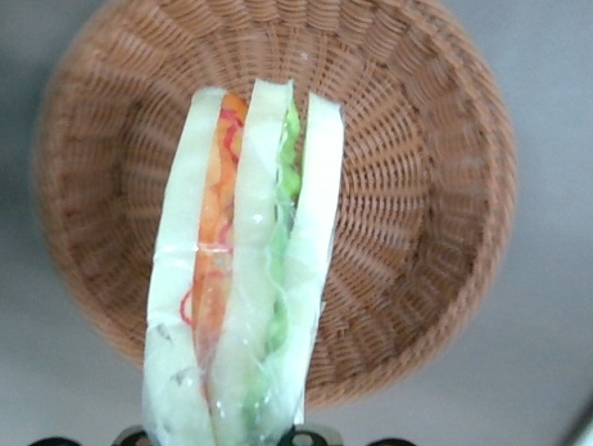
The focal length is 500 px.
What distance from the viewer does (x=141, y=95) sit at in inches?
12.79

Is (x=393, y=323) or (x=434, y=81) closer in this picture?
(x=434, y=81)

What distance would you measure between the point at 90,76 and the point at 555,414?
428 millimetres

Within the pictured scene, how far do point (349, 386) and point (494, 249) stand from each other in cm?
13.1

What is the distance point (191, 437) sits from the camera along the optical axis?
106mm

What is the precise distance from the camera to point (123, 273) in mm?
346

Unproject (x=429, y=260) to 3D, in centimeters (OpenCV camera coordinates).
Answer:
(9.0, 2.6, 34.3)

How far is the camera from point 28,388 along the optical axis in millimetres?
409

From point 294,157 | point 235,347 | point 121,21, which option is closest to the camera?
point 235,347

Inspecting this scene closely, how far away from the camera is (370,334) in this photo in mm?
353

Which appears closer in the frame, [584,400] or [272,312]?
[272,312]

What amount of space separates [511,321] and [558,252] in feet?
0.205

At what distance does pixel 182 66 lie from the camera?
12.56 inches

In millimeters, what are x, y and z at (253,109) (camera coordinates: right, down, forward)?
(-12, -31, 140)

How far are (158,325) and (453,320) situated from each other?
24.9 cm

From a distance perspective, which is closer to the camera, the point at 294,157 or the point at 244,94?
the point at 294,157

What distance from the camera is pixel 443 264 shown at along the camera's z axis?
1.090 feet

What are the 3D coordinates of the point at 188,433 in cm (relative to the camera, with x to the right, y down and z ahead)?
(-2.4, 4.6, 10.6)

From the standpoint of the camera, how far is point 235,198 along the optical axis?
4.98 inches

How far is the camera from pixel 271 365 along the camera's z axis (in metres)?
0.114

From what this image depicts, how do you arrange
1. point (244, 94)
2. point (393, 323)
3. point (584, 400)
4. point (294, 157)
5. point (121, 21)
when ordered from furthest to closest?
point (584, 400), point (393, 323), point (244, 94), point (121, 21), point (294, 157)

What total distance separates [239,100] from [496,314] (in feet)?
1.013

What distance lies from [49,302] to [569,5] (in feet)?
1.383
